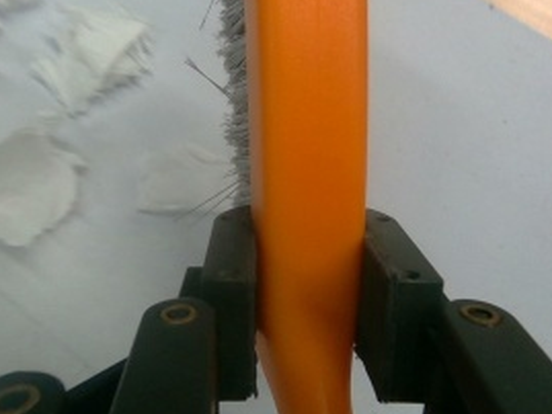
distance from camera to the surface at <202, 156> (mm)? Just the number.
218
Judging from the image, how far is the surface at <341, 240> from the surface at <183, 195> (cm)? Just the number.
13.6
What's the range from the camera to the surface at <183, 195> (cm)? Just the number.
21.0
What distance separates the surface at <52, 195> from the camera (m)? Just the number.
0.195
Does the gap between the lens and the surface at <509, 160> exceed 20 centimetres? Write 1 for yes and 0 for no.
1
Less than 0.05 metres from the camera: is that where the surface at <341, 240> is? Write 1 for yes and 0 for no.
0
